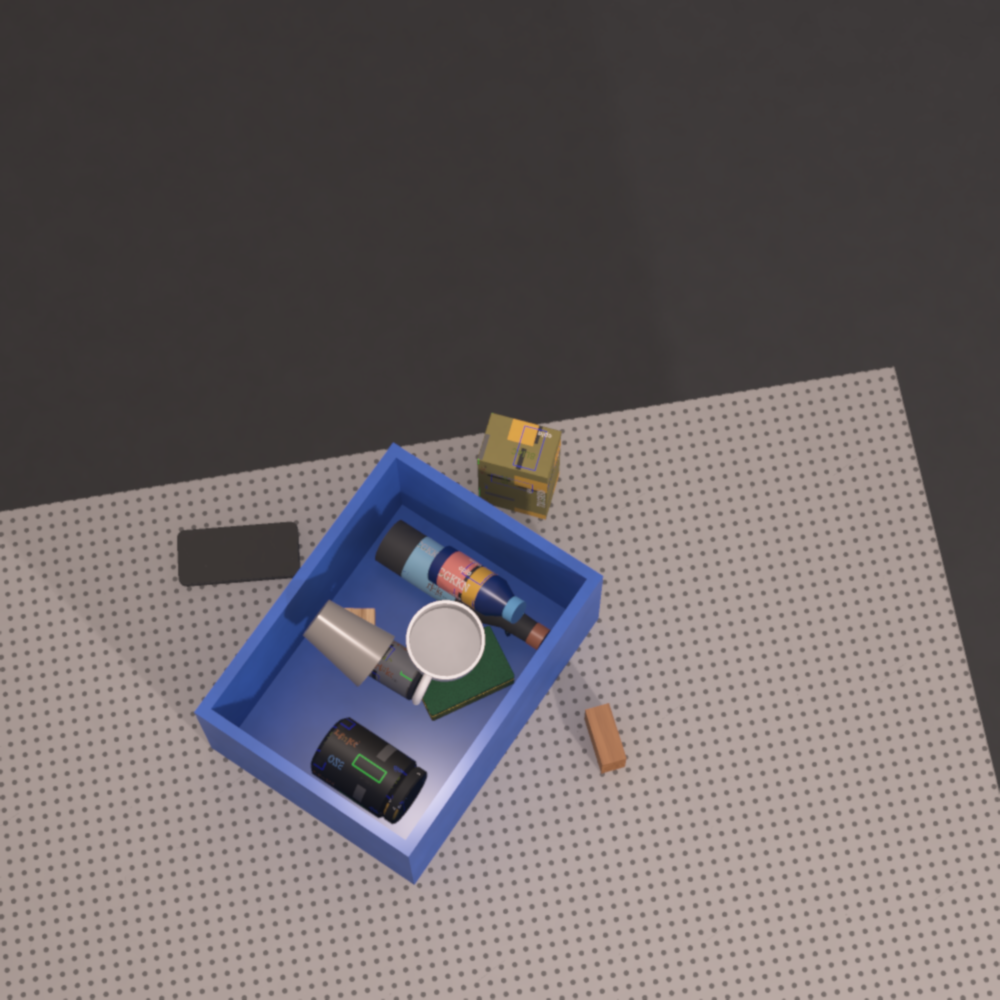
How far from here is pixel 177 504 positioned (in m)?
3.031

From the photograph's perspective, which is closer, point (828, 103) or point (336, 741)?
point (336, 741)

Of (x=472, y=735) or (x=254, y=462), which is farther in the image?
(x=254, y=462)

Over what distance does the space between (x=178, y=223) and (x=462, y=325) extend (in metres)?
0.493

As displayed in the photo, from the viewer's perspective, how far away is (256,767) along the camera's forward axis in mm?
2835

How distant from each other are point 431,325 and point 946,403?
819 millimetres

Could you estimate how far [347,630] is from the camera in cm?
277.7

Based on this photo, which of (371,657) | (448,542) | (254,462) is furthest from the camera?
(254,462)

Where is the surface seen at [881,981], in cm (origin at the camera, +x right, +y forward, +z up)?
(44.8, 282.5, -56.5)

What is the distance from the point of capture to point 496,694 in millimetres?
2942

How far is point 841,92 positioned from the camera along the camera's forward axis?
12.973 ft

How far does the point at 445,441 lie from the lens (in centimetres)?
305.8

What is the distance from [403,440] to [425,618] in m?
0.913

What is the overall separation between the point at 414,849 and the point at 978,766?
0.707m

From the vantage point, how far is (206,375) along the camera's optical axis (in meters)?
3.790

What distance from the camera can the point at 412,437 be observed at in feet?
12.311

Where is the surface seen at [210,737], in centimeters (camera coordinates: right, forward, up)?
(-34.3, 285.6, -28.2)
